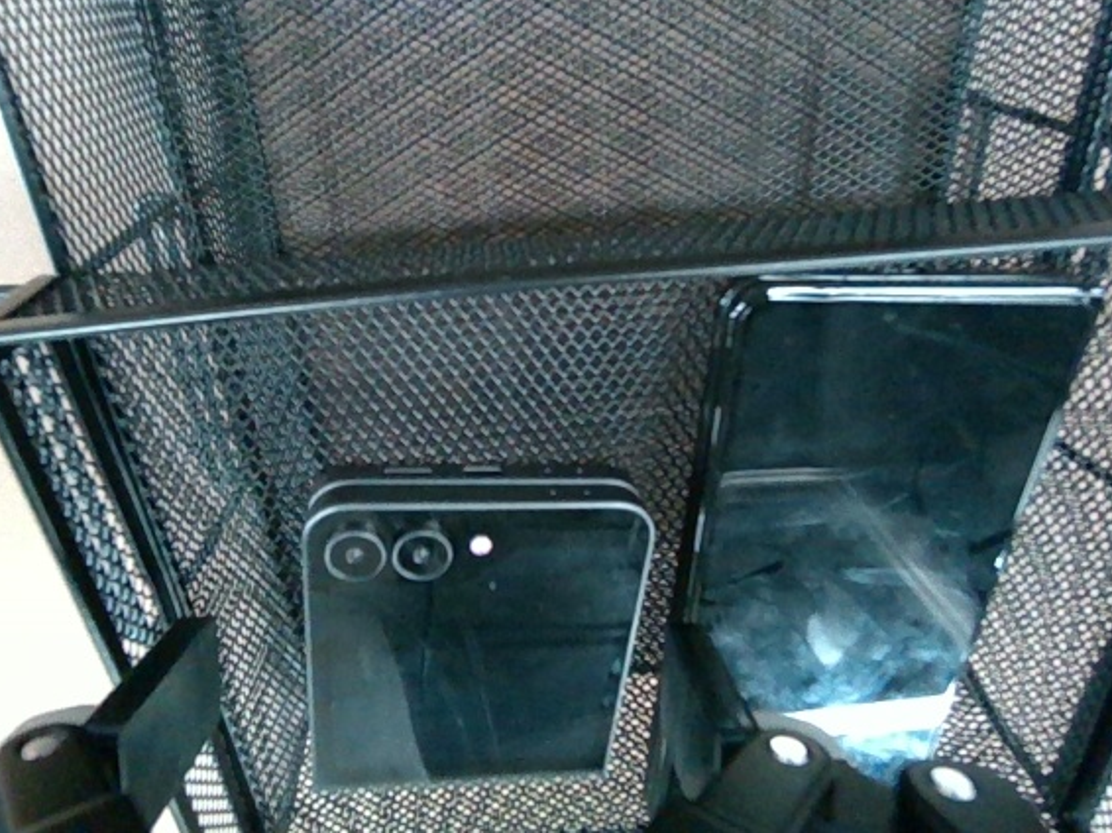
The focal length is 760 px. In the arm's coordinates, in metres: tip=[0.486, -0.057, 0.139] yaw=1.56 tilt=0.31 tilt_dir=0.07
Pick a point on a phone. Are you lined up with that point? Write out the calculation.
Phone: pixel (474, 596)
Going straight down, the gripper lands at: (447, 634)
Offset right in the image ≈ 0.006 m
Offset up in the image ≈ 0.011 m
Image right, in the arm's axes = (cos(yaw), sin(yaw)) = (cos(1.56), sin(1.56)) = (0.011, 1.000)
Image up, in the arm's axes = (-sin(yaw), cos(yaw)) = (-1.000, 0.011)
Move = offset right × image right + offset up × image up = 0.006 × (0.011, 1.000) + 0.011 × (-1.000, 0.011) = (-0.011, 0.006) m
Goal = tip + move = (0.486, -0.057) + (-0.011, 0.006) = (0.475, -0.051) m
Distance to move = √((-0.011)² + 0.006²) = 0.013 m
Lined up (within 0.02 m)? 0.013 < 0.02, so yes
